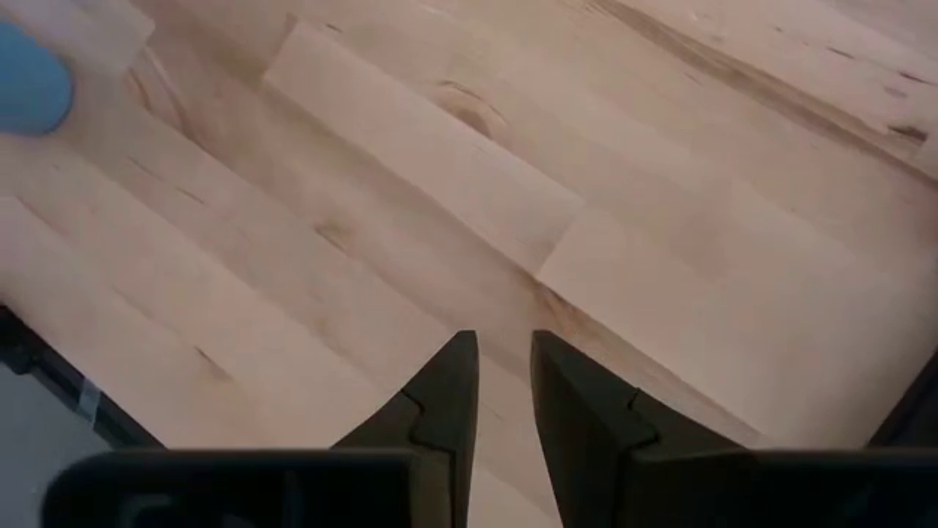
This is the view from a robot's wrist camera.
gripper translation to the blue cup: Left by 25.4 centimeters, up by 6.5 centimeters, forward by 19.0 centimeters.
